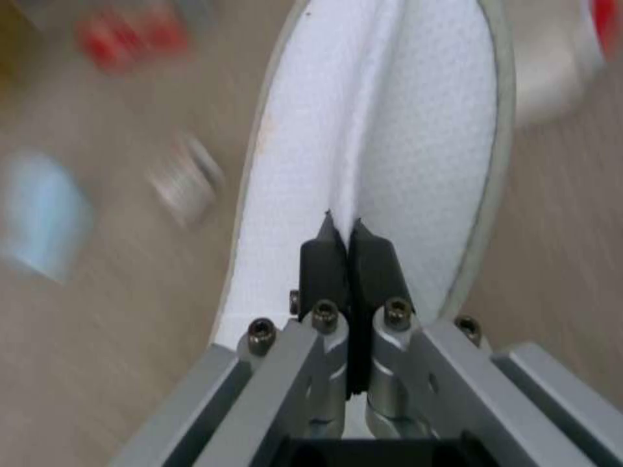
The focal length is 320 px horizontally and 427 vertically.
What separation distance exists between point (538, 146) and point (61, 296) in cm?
47.9

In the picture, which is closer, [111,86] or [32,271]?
[32,271]

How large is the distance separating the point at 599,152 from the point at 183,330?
1.134 ft

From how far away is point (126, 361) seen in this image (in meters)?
0.278

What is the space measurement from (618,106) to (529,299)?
0.480 ft

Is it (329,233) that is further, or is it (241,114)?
(241,114)

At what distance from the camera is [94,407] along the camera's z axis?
26.7 cm

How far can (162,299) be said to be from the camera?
295 millimetres

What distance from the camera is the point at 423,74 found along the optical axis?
0.478 ft

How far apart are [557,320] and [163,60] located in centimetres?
57.2

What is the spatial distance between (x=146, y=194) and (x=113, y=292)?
0.316 ft

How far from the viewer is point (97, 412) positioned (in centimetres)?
26.5

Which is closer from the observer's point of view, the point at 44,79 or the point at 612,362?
the point at 612,362

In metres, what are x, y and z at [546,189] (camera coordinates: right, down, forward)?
(0.174, -0.024, 0.228)

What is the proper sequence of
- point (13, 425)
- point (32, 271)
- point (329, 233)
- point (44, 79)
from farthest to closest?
point (44, 79) > point (32, 271) > point (13, 425) > point (329, 233)

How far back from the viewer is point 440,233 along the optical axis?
0.504 feet

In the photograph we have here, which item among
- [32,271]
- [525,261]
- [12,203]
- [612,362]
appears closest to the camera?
[612,362]

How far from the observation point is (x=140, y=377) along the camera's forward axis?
26.6 centimetres

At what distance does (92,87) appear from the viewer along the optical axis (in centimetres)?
55.5

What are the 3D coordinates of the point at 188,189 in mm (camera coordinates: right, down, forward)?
(-130, -34, 328)

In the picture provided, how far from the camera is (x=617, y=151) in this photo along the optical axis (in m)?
0.224

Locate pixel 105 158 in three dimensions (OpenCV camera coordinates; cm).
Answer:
(-29.1, -7.9, 43.6)

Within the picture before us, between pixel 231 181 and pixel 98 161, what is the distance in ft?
0.788
